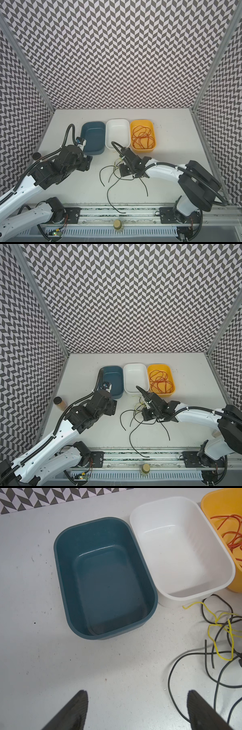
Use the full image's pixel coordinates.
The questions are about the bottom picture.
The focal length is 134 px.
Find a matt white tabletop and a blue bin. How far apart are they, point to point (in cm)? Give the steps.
Matt white tabletop: pixel (10, 613), depth: about 30.6 cm
Blue bin: pixel (68, 575), depth: about 30.0 cm
Offset in the image plane: about 15.7 cm
Depth offset = 30.6 - 30.0 = 0.6 cm
Straight-line distance = sqrt(offset in the image plane^2 + depth offset^2) = sqrt(15.7^2 + 0.6^2) = 15.7 cm
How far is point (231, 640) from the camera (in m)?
0.292
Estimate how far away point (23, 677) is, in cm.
26.4
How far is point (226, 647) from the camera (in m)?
0.287
